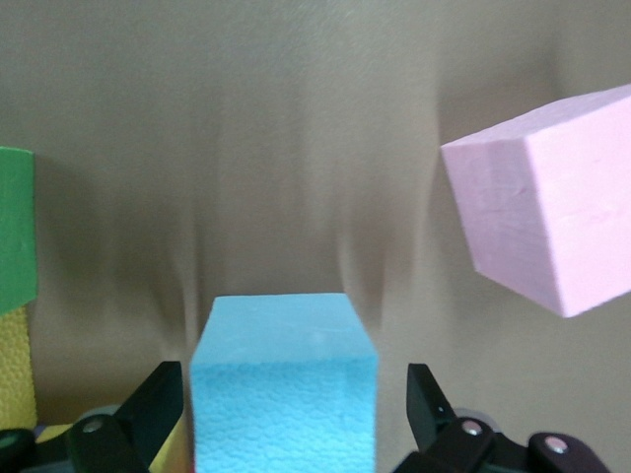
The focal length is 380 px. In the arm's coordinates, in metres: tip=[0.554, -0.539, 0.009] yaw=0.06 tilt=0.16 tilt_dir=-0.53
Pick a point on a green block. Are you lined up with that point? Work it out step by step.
Green block: pixel (18, 265)
Going straight down, the gripper lands at: (294, 385)
Offset right in the picture ≈ -0.106 m
Offset up in the picture ≈ 0.056 m
Picture right, in the arm's axes = (cos(yaw), sin(yaw)) = (cos(0.06), sin(0.06)) = (0.998, 0.060)
Picture up, in the arm's axes = (-sin(yaw), cos(yaw)) = (-0.060, 0.998)
Move = offset right × picture right + offset up × picture up = -0.106 × (0.998, 0.060) + 0.056 × (-0.060, 0.998) = (-0.109, 0.050) m
Goal = tip + move = (0.554, -0.539) + (-0.109, 0.050) = (0.445, -0.489) m
Length of the move = √((-0.109)² + 0.050²) = 0.120 m
Lined up (within 0.02 m)? 0.120 ≥ 0.02, so no
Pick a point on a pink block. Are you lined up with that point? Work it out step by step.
Pink block: pixel (539, 179)
Going straight down, the gripper lands at: (294, 385)
Offset right in the picture ≈ 0.075 m
Offset up in the picture ≈ 0.087 m
Picture right, in the arm's axes = (cos(yaw), sin(yaw)) = (cos(0.06), sin(0.06)) = (0.998, 0.060)
Picture up, in the arm's axes = (-sin(yaw), cos(yaw)) = (-0.060, 0.998)
Move = offset right × picture right + offset up × picture up = 0.075 × (0.998, 0.060) + 0.087 × (-0.060, 0.998) = (0.070, 0.091) m
Goal = tip + move = (0.554, -0.539) + (0.070, 0.091) = (0.624, -0.448) m
Length of the move = √(0.070² + 0.091²) = 0.115 m
Lined up (within 0.02 m)? 0.115 ≥ 0.02, so no
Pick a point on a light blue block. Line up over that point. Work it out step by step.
Light blue block: pixel (283, 365)
Going straight down, the gripper lands at: (294, 385)
Offset right in the picture ≈ -0.005 m
Offset up in the picture ≈ 0.035 m
Picture right, in the arm's axes = (cos(yaw), sin(yaw)) = (cos(0.06), sin(0.06)) = (0.998, 0.060)
Picture up, in the arm's axes = (-sin(yaw), cos(yaw)) = (-0.060, 0.998)
Move = offset right × picture right + offset up × picture up = -0.005 × (0.998, 0.060) + 0.035 × (-0.060, 0.998) = (-0.007, 0.035) m
Goal = tip + move = (0.554, -0.539) + (-0.007, 0.035) = (0.547, -0.504) m
Length of the move = √((-0.007)² + 0.035²) = 0.036 m
Lined up to begin with (within 0.02 m)? 0.036 ≥ 0.02, so no
